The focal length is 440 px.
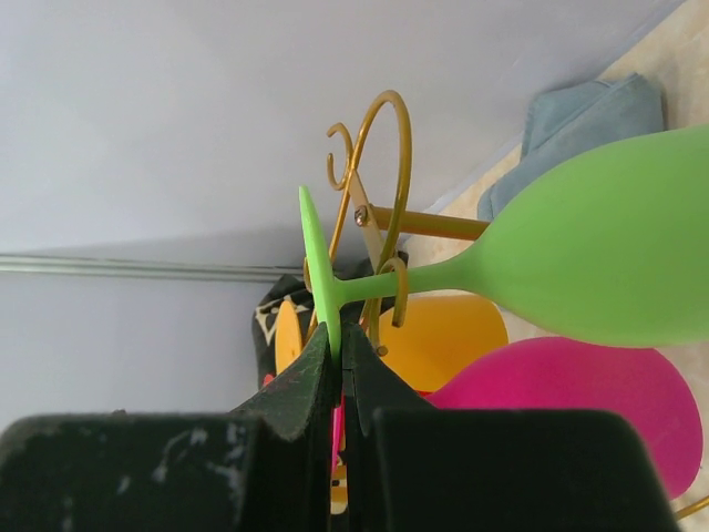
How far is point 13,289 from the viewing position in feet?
2.917

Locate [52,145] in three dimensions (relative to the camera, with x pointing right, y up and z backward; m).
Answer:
(-0.400, 0.164, -0.568)

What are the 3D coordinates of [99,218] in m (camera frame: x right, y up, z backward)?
(-0.456, 0.091, -0.770)

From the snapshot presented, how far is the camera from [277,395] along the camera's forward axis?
0.084m

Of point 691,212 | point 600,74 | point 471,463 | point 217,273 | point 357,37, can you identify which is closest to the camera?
point 471,463

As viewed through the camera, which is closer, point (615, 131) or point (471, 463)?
point (471, 463)

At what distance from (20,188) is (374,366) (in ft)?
2.545

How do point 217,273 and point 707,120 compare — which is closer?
point 707,120

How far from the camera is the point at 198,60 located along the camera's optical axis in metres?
0.451

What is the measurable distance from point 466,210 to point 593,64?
0.910 ft

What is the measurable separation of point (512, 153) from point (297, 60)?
1.055 feet

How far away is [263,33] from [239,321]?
0.718m

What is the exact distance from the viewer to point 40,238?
82.3 cm

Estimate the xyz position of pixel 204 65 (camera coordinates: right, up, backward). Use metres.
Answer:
(-0.159, 0.216, -0.458)

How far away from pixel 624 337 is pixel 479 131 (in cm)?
50.3

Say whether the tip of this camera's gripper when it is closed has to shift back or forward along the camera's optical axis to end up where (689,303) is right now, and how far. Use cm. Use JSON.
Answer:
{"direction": "back", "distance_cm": 2.4}

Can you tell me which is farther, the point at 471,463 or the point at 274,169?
the point at 274,169

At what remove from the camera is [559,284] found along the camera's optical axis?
0.135 metres

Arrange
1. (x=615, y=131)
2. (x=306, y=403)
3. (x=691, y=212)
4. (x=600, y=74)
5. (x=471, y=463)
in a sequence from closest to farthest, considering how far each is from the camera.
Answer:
(x=471, y=463)
(x=306, y=403)
(x=691, y=212)
(x=615, y=131)
(x=600, y=74)

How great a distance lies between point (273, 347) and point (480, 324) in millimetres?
605

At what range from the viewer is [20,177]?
631mm

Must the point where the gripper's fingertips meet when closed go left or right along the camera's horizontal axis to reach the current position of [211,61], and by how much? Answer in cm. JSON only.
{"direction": "left", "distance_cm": 14.7}

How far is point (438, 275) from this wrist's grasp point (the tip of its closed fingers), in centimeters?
3.7

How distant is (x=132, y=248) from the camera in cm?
89.8

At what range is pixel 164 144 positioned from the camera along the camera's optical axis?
0.583 meters

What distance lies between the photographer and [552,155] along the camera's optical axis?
1.568 feet

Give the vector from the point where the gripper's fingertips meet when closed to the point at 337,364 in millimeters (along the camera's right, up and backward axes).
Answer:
(0, -2, 46)
